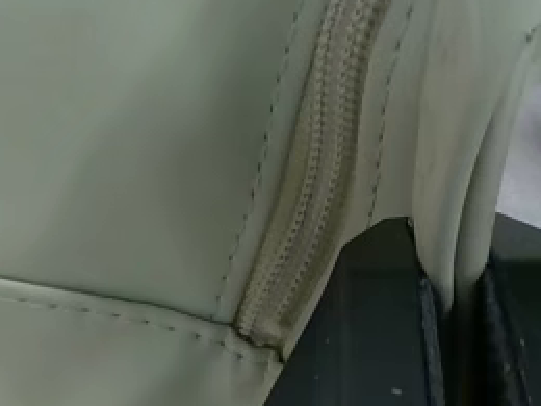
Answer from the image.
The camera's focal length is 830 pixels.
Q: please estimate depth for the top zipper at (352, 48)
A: 9.8 cm
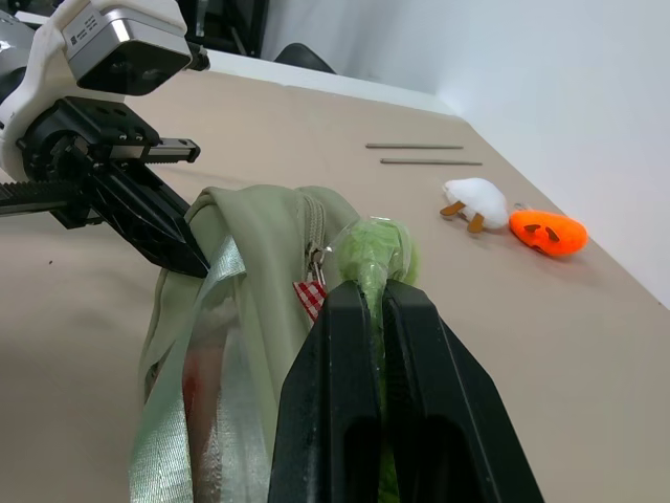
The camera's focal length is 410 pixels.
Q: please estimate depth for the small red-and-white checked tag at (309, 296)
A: 12.1 cm
